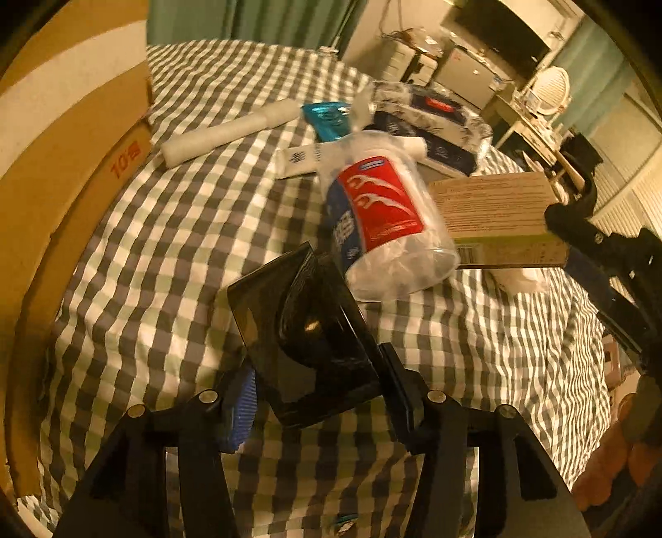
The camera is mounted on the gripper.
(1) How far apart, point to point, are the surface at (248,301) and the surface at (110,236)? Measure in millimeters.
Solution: 106 mm
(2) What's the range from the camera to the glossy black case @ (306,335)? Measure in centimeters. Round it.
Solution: 10 cm
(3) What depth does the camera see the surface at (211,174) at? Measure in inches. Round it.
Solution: 6 in
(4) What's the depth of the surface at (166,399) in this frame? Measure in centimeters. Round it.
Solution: 10 cm
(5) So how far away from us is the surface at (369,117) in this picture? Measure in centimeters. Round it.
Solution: 18 cm
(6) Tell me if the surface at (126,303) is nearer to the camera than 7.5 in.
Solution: yes
